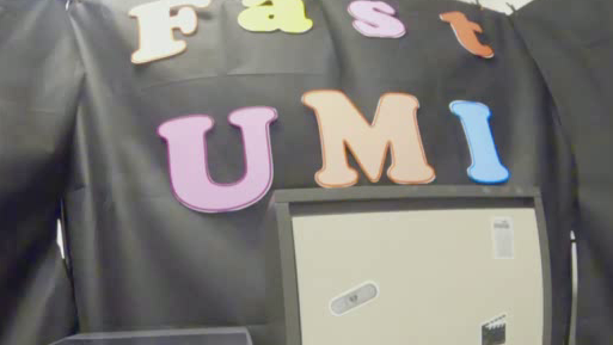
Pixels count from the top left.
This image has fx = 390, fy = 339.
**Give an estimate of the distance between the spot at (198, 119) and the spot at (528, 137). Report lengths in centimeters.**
96.4cm.

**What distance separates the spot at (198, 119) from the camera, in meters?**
0.983m.

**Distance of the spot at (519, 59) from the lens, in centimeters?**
124.7cm.

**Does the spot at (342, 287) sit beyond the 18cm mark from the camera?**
Yep.

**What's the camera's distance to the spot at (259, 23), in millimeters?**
1125mm.

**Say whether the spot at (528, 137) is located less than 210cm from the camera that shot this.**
Yep.

